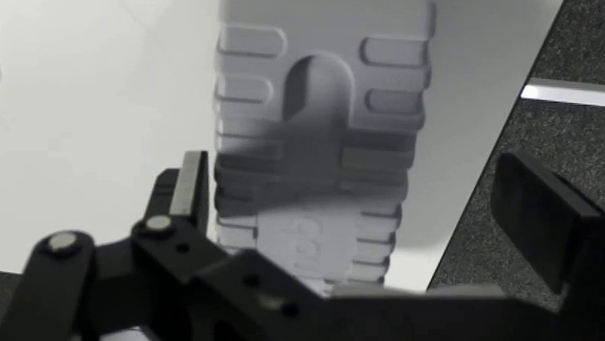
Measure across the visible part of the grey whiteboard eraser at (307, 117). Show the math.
Physical size: about 5.5 cm
Opposite edges: (214, 108), (421, 128)
Apparent size = sqrt((421 - 214)^2 + (128 - 108)^2) = 208 px
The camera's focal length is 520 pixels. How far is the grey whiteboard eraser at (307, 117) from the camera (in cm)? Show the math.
Distance from the camera = focal length * physical size / apparent size = 520 * 5.5 / 208 = 13.8 cm
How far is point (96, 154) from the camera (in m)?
0.22
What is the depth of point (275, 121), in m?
0.14
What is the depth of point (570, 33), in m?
0.95
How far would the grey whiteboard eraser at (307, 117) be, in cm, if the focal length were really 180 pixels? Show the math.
Distance from the camera = focal length * physical size / apparent size = 180 * 5.5 / 208 = 4.8 cm
